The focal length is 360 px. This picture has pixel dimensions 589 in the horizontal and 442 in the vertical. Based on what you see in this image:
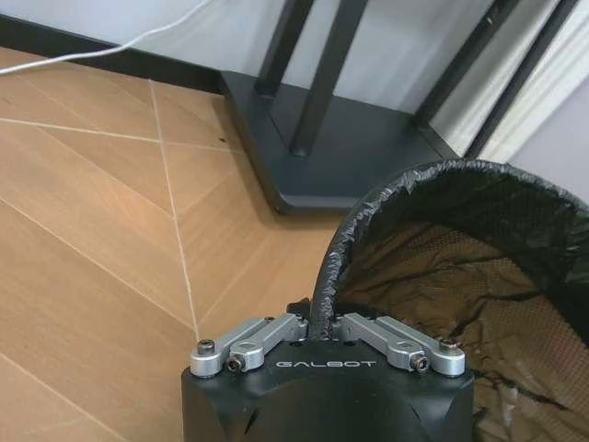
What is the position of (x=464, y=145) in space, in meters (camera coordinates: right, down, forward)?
(0.542, -0.270, 1.162)

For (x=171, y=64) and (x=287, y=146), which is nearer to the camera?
(x=287, y=146)

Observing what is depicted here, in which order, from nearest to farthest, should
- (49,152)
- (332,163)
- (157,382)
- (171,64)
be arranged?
(157,382) → (49,152) → (332,163) → (171,64)

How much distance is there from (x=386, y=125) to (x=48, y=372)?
36.33 inches

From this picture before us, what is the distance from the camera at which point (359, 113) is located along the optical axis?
982 millimetres

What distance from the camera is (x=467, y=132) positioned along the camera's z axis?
1.14 metres

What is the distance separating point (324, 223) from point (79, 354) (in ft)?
1.56

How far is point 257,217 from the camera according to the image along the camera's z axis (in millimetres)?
668

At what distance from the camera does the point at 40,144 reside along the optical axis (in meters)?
0.57

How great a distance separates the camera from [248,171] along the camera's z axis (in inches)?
29.51

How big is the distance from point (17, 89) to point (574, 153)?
149.5cm

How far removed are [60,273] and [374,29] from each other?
88.6cm

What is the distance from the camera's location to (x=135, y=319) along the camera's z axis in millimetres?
450

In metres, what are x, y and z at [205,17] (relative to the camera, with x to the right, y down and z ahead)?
(-0.196, -0.455, 0.773)

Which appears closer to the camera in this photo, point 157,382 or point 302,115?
point 157,382

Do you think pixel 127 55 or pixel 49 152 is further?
pixel 127 55

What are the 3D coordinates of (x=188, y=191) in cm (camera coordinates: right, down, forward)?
(-19.1, -6.7, 64.1)

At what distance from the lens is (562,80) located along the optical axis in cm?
108.6

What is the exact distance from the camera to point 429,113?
1.06m

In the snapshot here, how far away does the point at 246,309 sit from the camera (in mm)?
525

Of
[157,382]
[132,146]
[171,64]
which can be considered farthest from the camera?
[171,64]

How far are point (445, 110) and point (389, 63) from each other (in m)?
0.25

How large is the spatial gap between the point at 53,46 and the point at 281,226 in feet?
1.91
